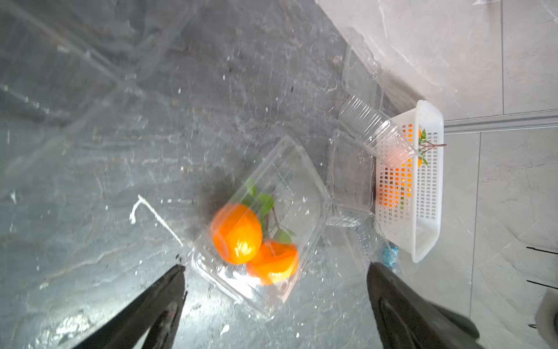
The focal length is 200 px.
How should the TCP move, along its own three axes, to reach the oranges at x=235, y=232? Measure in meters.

Go 0.044 meters to the left, 0.058 meters down and 0.088 meters forward.

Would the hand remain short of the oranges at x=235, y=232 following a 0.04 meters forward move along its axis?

Yes

